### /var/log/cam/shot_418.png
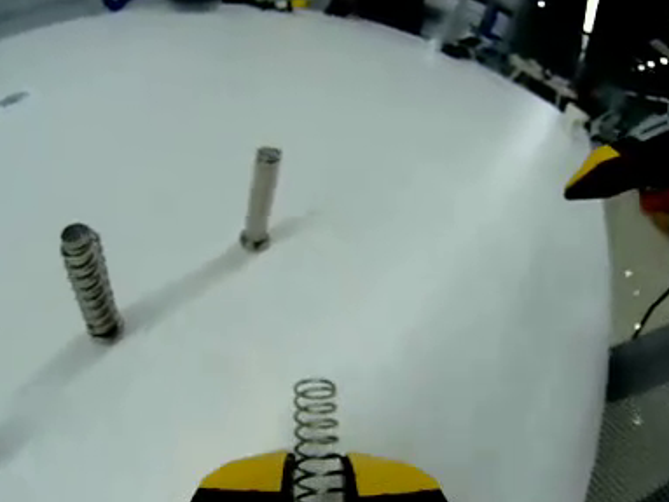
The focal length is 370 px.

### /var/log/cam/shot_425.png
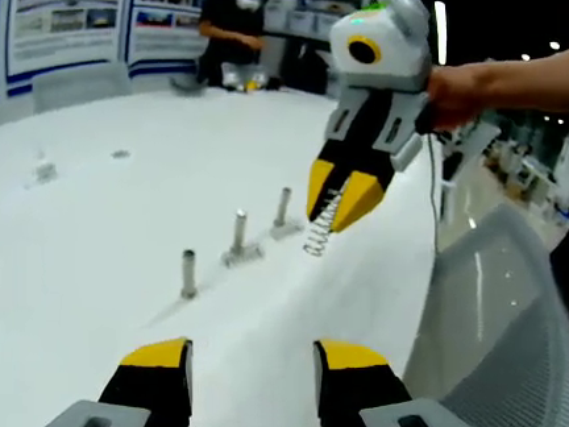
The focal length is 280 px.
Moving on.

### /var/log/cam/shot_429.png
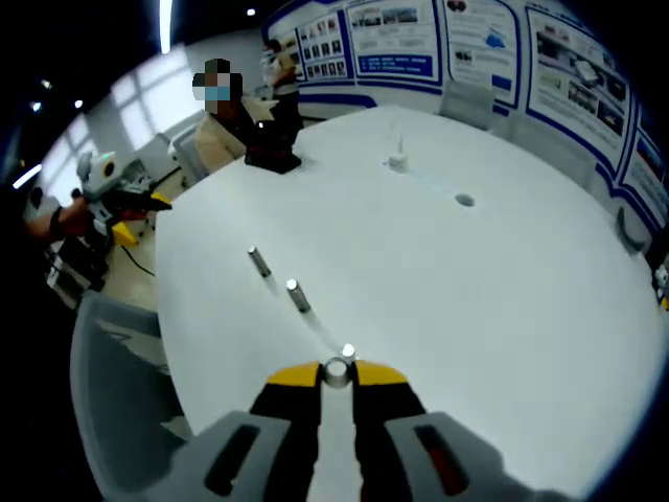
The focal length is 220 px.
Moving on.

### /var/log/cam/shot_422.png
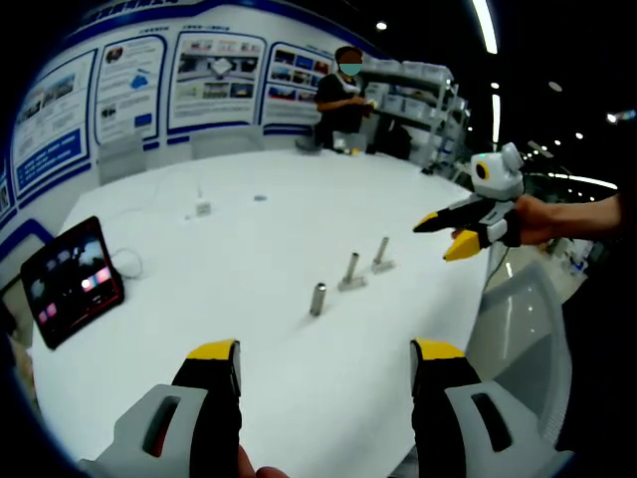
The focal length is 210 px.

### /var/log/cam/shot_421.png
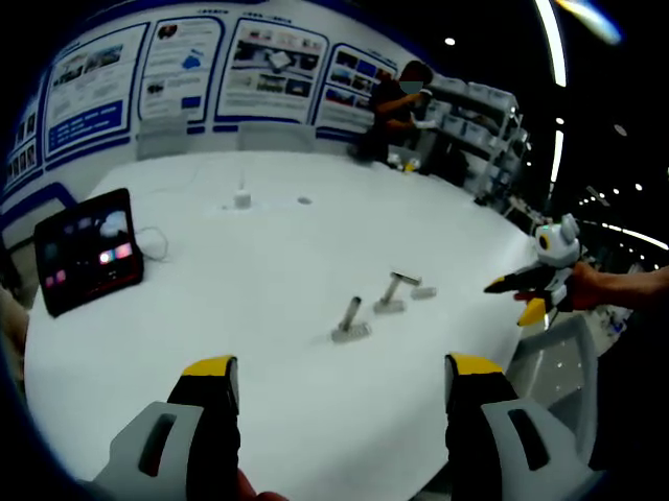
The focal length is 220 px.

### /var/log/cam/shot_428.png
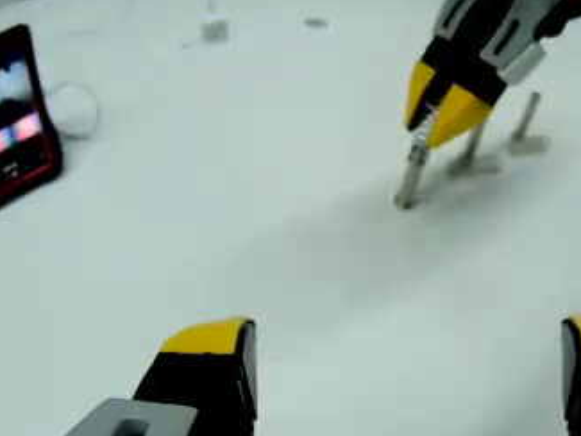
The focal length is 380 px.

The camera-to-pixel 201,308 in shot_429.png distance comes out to 29.8 centimeters.
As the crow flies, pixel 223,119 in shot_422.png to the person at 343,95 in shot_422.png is 123.4 centimeters.
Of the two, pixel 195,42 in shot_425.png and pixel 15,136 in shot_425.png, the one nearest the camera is pixel 15,136 in shot_425.png.
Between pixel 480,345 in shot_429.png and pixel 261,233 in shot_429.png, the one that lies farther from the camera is pixel 261,233 in shot_429.png.
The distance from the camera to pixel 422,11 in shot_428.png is 61.5 centimeters.
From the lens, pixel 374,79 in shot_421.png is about 200.5 centimeters away.
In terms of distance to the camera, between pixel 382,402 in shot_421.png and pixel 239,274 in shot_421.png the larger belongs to pixel 239,274 in shot_421.png.
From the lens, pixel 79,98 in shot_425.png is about 79.9 centimeters away.
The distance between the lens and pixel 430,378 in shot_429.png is 20.0 centimeters.
